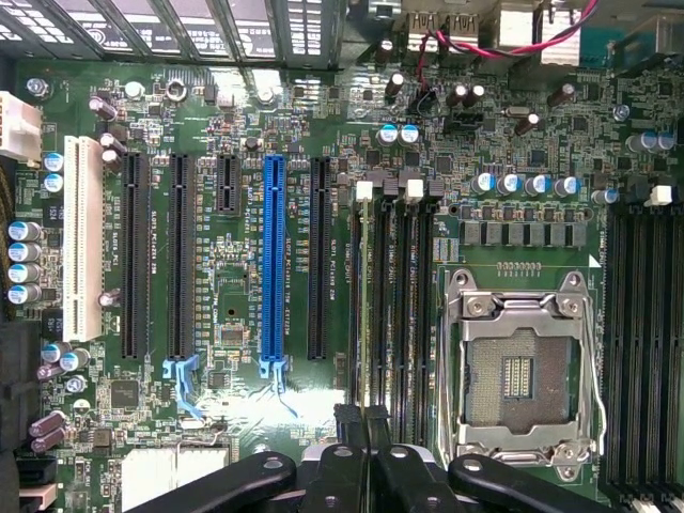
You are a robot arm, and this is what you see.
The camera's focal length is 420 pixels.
What's the range from the camera to the spot at (242,235)?
Approximately 194 mm

How far into the scene is the spot at (245,177), counting from the camera?
Approximately 194 mm

What depth does the camera see the spot at (188,56) at?
Approximately 184 mm

